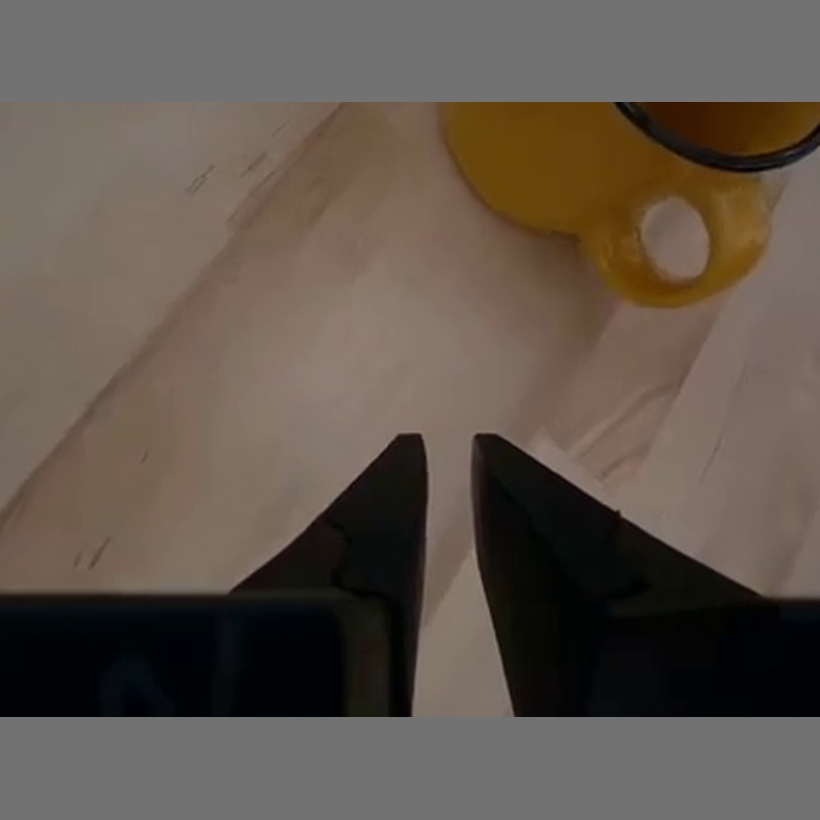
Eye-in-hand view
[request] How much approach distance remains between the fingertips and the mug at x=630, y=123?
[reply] 3.8 in
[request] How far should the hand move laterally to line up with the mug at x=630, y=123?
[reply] 2.2 in to the right
